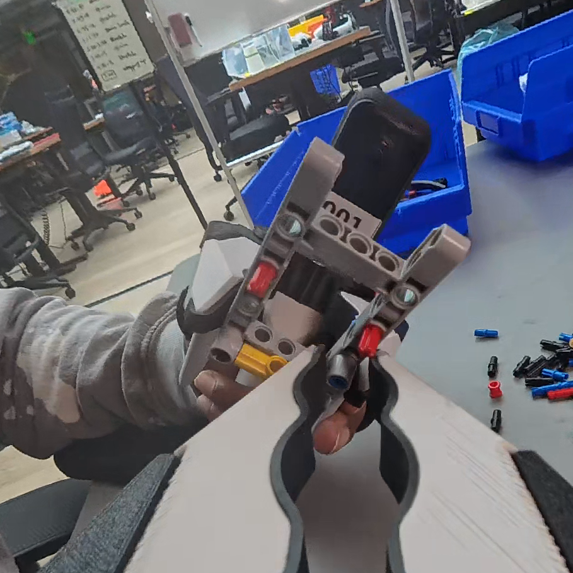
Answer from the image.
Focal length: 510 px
- Does the blue pin at (339, 380) lie farther from the camera than pixel (390, 105)? Write 1 for yes and 0 for no.
- 0
- The blue pin at (339, 380) and pixel (297, 314): distance?
- Approximately 8.1 cm.
- Would you say pixel (210, 497) or pixel (297, 314) is farther from the camera?
- Pixel (297, 314).
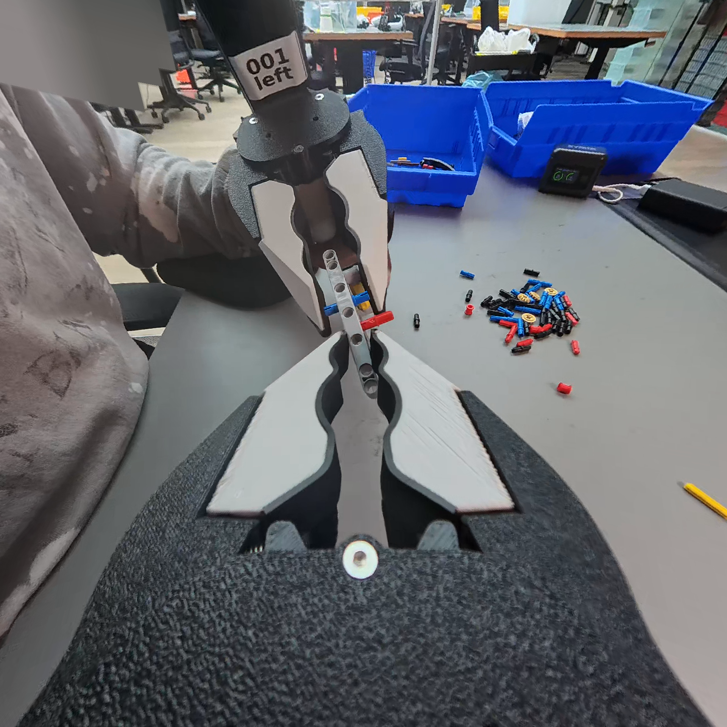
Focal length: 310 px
- Does the red pin at (376, 319) lie farther from the camera than pixel (124, 183)? Write 1 for yes and 0 for no.
- 0
- Pixel (353, 117) and the red pin at (376, 319): distance?
- Approximately 13.6 cm.
- Would you say pixel (596, 58) or pixel (353, 117) is farther from the camera?
- Pixel (596, 58).
